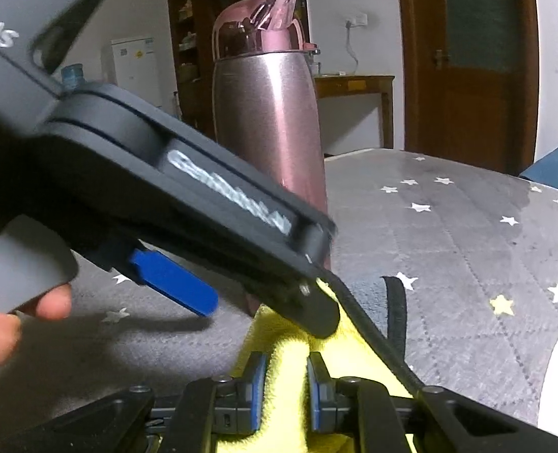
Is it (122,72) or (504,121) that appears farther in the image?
(122,72)

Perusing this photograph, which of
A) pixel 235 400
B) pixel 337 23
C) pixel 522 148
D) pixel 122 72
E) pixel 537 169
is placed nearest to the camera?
pixel 235 400

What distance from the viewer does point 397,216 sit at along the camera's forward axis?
0.418 meters

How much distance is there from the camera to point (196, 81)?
4547 millimetres

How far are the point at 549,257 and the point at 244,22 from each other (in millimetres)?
347

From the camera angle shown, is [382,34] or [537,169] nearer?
[537,169]

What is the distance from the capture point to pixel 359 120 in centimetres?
305.9

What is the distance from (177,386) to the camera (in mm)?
233

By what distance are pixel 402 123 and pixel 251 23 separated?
9.161 ft

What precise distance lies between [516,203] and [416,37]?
249.3 centimetres

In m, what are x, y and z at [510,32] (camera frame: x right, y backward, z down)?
(1.573, -2.064, -1.421)

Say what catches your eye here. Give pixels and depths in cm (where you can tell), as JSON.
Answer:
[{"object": "yellow cloth", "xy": [276, 331]}, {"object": "bottle", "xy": [270, 123], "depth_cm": 24.5}]

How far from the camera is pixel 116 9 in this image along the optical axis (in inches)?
161.78

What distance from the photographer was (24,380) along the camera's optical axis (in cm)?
23.9

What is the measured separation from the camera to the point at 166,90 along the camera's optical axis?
474.9 cm

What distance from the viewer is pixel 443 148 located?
2.842m

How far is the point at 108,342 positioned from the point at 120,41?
191.38 inches

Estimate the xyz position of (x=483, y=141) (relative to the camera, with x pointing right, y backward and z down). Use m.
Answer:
(1.511, -2.542, -0.683)
